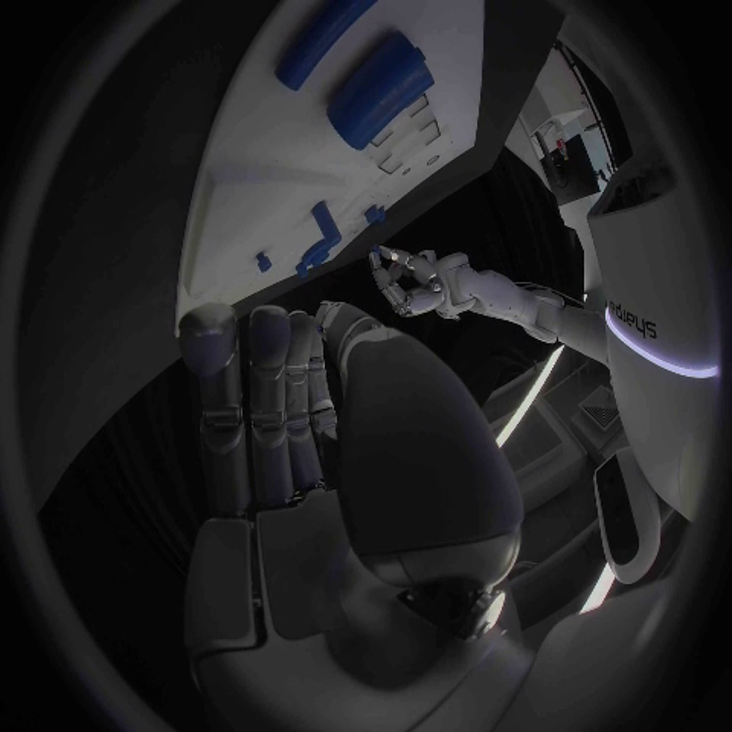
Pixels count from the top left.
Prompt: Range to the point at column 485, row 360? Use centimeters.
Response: 120.9 cm

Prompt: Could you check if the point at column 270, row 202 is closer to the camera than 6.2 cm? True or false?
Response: false

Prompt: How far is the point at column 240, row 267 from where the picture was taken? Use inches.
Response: 6.9 in

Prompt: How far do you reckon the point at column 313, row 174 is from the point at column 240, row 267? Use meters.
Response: 0.100 m

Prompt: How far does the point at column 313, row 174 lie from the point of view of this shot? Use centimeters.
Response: 14.3 cm

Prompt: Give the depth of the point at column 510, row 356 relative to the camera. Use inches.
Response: 47.5 in

